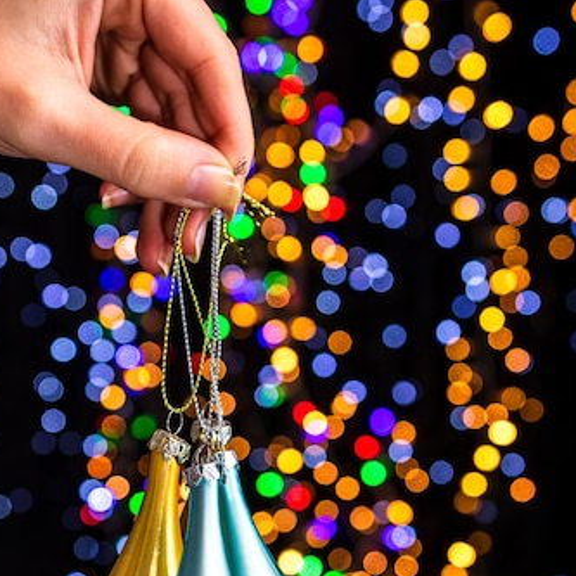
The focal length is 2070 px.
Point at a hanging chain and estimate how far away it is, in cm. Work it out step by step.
Pixel: (210, 327)
Opposite edges: (203, 459), (217, 210)
Size in the image = sqrt((217 - 203)^2 + (459 - 210)^2) = 249 px
Real size ≈ 7.7 cm
Distance = focal length * real size / size in the image = 2070 * 7.7 / 249 = 64.0 cm
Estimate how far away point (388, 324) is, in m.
1.44
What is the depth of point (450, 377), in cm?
140.4
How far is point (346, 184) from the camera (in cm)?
142.5
